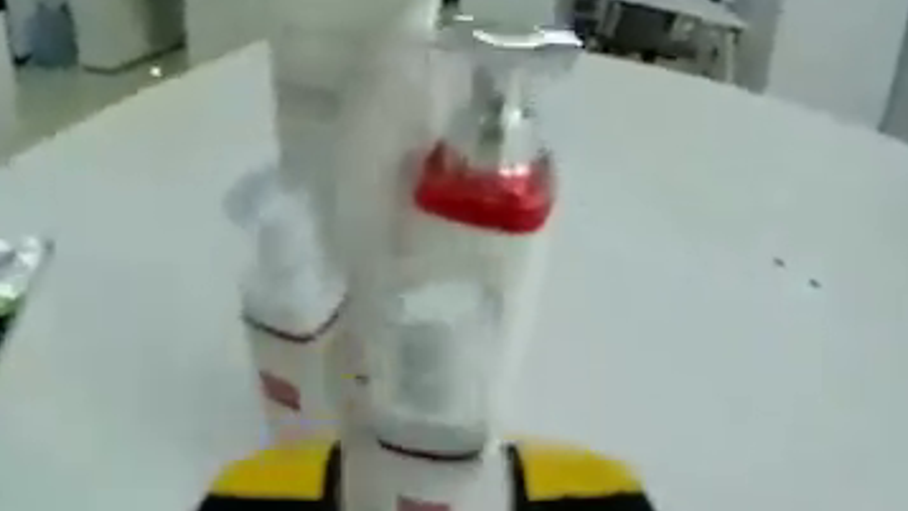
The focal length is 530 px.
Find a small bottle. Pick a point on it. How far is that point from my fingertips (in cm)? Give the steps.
Where the fingertips would meet: pixel (470, 426), depth ~ 12.8 cm
Small bottle: pixel (296, 291), depth ~ 14.6 cm
Forward = object depth - fingertip depth = 14.6 - 12.8 = 1.8 cm
Right of the fingertips ~ -4.8 cm
Down from the fingertips ~ -3.2 cm
Total distance = sqrt(forward**2 + right**2 + down**2) = sqrt(1.8**2 + (-4.8)**2 + (-3.2)**2) = 6.0 cm
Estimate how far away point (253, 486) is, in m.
0.083
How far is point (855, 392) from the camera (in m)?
0.221
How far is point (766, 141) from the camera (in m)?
0.562
